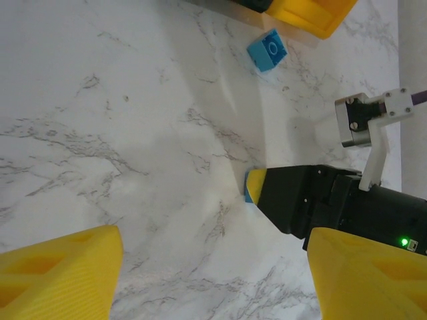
How far must I push the gripper forward so the fingertips line up with the loose blue brick at (266, 50) (inches)?
8.9 inches
What's the vertical misalignment between the gripper heading and the loose blue brick at (266, 50), seen in the wrist cam (inches)?
up by 1.5 inches
Align with the loose blue brick at (266, 50): left or right?
right
